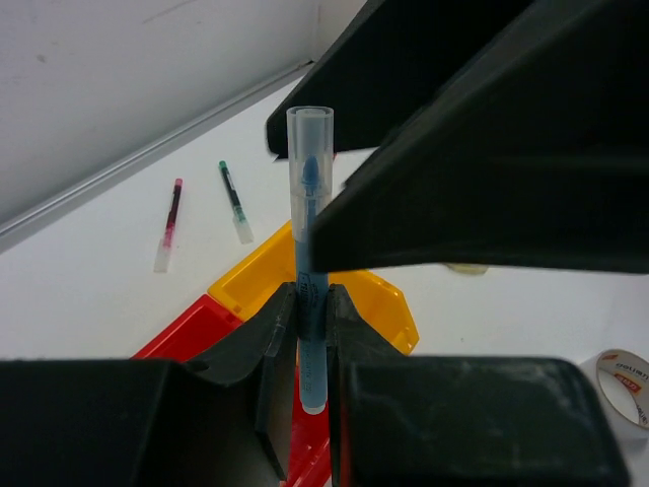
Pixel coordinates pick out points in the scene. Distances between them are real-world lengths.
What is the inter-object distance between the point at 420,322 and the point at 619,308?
0.917ft

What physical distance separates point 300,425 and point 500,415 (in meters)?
0.366

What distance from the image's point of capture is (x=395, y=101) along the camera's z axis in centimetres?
12.9

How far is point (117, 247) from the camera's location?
0.454 m

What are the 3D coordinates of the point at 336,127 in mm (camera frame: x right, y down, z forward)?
(3, -40, 129)

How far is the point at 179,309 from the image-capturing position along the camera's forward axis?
1.378ft

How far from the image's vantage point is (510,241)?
3.22 inches

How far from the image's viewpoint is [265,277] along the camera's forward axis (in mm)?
424

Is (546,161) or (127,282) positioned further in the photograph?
(127,282)

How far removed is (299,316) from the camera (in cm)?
13.0

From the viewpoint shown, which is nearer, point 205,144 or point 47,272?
point 47,272

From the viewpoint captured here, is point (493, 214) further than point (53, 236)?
No

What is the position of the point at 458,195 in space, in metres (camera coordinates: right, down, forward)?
(0.025, -0.010, 0.076)

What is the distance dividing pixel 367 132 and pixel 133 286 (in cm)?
37.9

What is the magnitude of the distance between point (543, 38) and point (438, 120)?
19 millimetres

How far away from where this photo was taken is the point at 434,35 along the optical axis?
0.119m

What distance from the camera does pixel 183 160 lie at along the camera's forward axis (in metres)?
0.551

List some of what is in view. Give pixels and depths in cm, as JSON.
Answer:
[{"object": "green pen", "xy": [235, 200], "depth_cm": 51.5}, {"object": "blue pen", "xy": [307, 203], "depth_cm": 11.0}, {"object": "red pen", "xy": [168, 223], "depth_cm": 47.8}]
